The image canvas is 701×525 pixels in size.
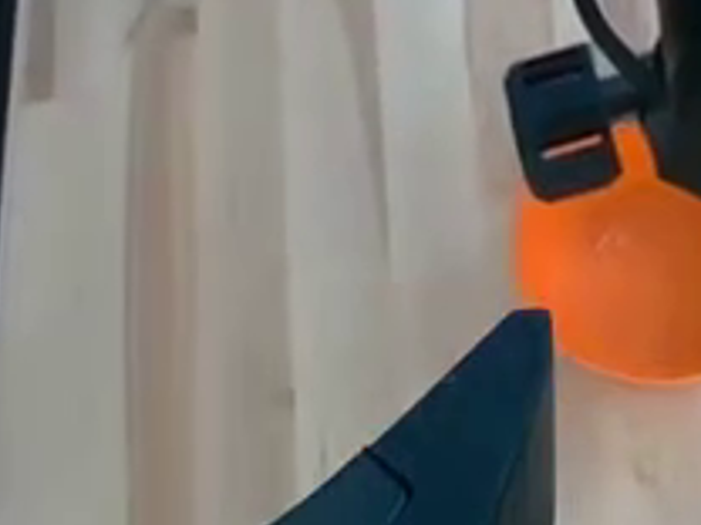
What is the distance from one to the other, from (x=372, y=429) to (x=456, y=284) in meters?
0.071

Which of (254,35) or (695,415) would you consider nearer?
(695,415)

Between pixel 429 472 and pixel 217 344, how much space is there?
44.1cm

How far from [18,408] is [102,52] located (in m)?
0.179

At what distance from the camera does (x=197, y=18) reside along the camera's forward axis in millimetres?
570

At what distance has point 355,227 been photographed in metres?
0.510

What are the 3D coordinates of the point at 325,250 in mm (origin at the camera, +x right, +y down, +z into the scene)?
(-9, -6, 511)

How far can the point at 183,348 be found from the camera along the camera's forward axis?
20.22 inches

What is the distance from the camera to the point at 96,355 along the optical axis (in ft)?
1.719

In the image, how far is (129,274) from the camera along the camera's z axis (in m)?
0.533

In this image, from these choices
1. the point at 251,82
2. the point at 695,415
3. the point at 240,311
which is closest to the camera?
the point at 695,415

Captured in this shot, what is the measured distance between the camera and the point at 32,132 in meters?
0.572

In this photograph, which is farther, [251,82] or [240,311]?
[251,82]

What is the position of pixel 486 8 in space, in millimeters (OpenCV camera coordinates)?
(67, -125, 530)

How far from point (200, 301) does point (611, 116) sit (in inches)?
9.06

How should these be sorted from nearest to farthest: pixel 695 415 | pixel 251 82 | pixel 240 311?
pixel 695 415 → pixel 240 311 → pixel 251 82

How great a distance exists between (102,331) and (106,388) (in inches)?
1.05

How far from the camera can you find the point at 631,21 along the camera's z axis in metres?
0.506

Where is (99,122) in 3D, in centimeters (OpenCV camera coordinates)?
(-11.9, -6.9, 56.5)

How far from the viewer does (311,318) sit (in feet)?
1.647

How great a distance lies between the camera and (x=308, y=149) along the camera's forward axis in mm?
530
